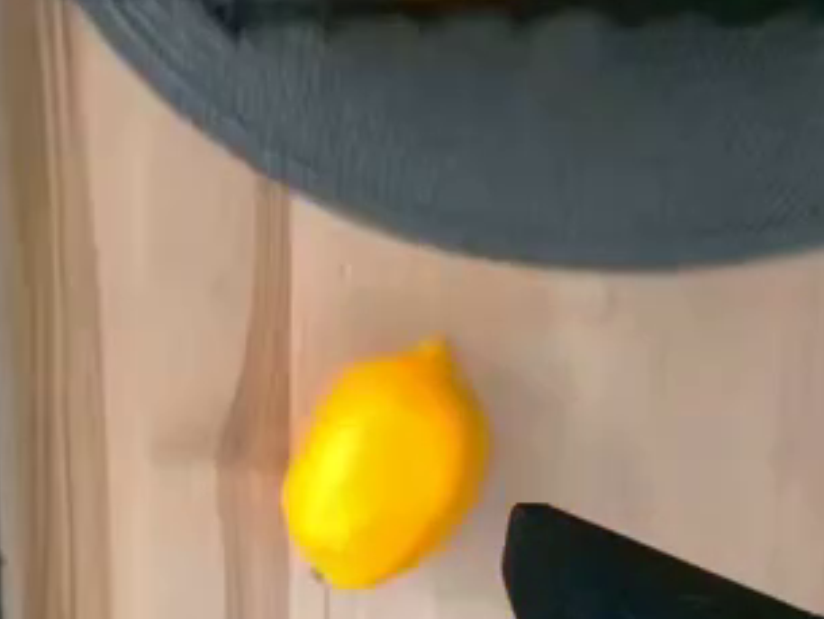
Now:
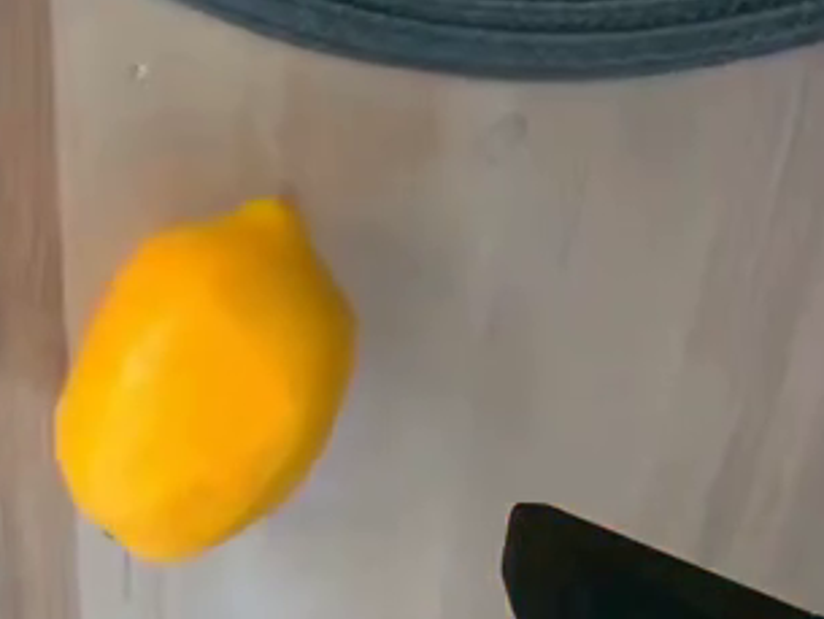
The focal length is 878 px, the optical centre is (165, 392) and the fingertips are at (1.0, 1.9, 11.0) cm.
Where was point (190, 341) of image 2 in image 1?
[376, 422]
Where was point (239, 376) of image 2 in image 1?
[408, 446]
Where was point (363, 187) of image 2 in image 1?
[500, 343]
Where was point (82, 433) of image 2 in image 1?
[300, 488]
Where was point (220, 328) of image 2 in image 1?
[396, 414]
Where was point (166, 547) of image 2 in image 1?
[353, 573]
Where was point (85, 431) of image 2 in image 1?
[302, 485]
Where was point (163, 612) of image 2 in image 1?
out of view
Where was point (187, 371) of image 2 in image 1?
[373, 441]
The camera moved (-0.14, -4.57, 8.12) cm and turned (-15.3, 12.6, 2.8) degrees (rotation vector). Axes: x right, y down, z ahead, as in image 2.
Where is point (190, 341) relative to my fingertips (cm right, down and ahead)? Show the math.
Match in image 1: (376, 422)
Lens distortion: small
Without the rotation = (376, 422) rotated by (15.3, -12.6, -2.8) degrees = (176, 180)
Shift in y = 180 − 341 = -161 px
Pixels from centre = 180 − 392 = -212 px
Depth = (focal length × move down − pixels from centre × move ahead) / shift = (878 × (-4.57) − (-212) × 8.12) / (-161) = (-4012.46 − (-1721.44)) / (-161) = -2291.02 / (-161) = 14.2 cm
Right of the camera = (x − centre x) × depth / focal length = (190 − 165) × 14.2 / 878 = 0.4 cm
Down from the camera = (y − centre y) × depth / focal length = (341 − 392) × 14.2 / 878 = -0.8 cm
Offset = (right, down, depth) − fingertips = (0.4, -0.8, 14.2) − (1.0, 1.9, 11.0) = (-0.6, -2.7, 3.2) cm
Between the fingers? no
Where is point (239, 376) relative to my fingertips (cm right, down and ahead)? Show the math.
Match in image 1: (408, 446)
Lens distortion: small
Without the rotation = (408, 446) rotated by (15.3, -12.6, -2.8) degrees = (207, 203)
Shift in y = 203 − 376 = -173 px
Pixels from centre = 203 − 392 = -189 px
Depth = (focal length × move down − pixels from centre × move ahead) / shift = (878 × (-4.57) − (-189) × 8.12) / (-173) = (-4012.46 − (-1534.68)) / (-173) = -2477.78 / (-173) = 14.3 cm
Right of the camera = (x − centre x) × depth / focal length = (239 − 165) × 14.3 / 878 = 1.2 cm
Down from the camera = (y − centre y) × depth / focal length = (376 − 392) × 14.3 / 878 = -0.3 cm
Offset = (right, down, depth) − fingertips = (1.2, -0.3, 14.3) − (1.0, 1.9, 11.0) = (0.2, -2.2, 3.3) cm
Between the fingers? no
